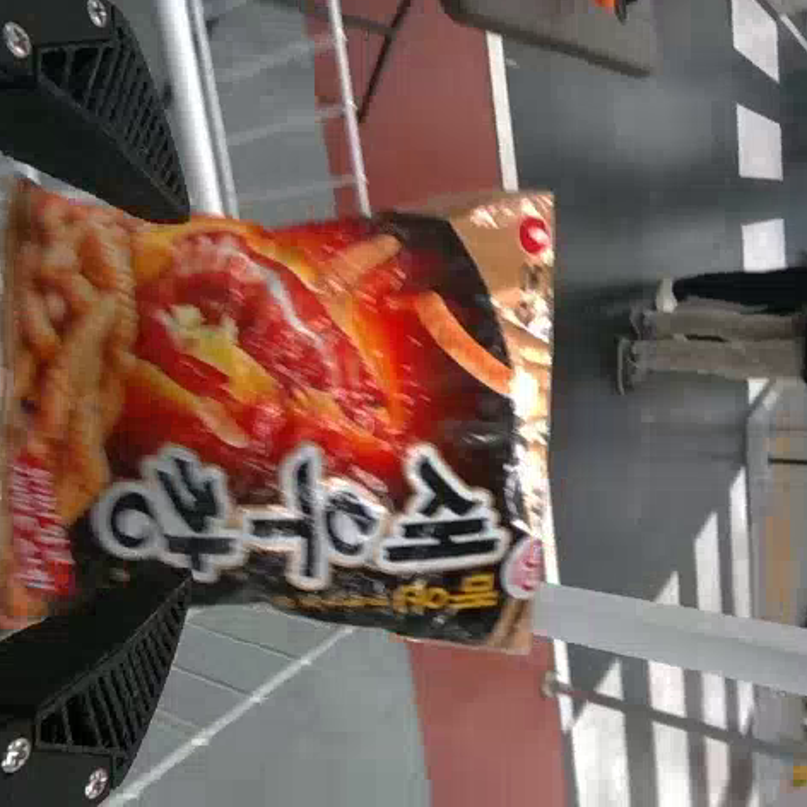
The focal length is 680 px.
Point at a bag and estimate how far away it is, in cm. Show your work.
Location: (315, 397)
Endpoints: (4, 406), (548, 423)
Size in the image = sqrt((548 - 4)^2 + (423 - 406)^2) = 544 px
Real size: about 18.5 cm
Depth = focal length * real size / size in the image = 680 * 18.5 / 544 = 23.1 cm
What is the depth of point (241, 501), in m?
0.215
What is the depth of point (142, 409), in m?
0.216
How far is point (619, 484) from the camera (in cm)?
320.7
